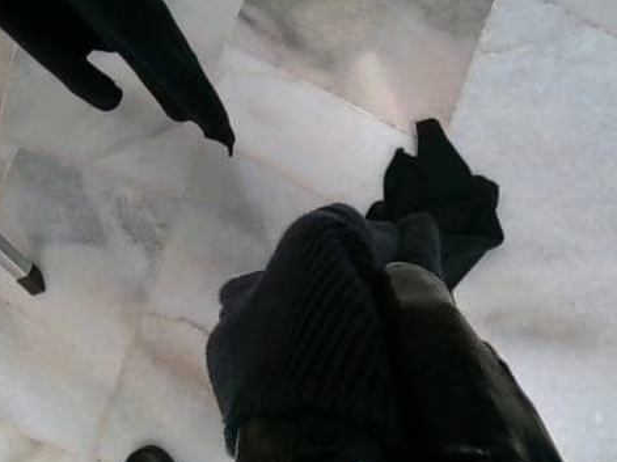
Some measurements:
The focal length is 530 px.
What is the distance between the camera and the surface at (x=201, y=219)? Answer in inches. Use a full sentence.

Along the camera's viewing axis, the surface at (x=201, y=219) is 26.4 in out.

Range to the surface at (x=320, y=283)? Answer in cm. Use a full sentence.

The distance from the camera to the surface at (x=320, y=283) is 6.6 cm.

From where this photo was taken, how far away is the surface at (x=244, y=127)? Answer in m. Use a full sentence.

Along the camera's viewing axis, the surface at (x=244, y=127) is 0.682 m out.

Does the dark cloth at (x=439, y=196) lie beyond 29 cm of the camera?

Yep.

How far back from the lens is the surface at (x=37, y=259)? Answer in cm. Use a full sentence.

The range from the camera to the surface at (x=37, y=259) is 68.7 cm.

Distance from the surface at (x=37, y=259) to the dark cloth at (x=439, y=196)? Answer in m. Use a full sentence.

Going straight from the dark cloth at (x=439, y=196) to the surface at (x=37, y=259) covers 0.526 m.

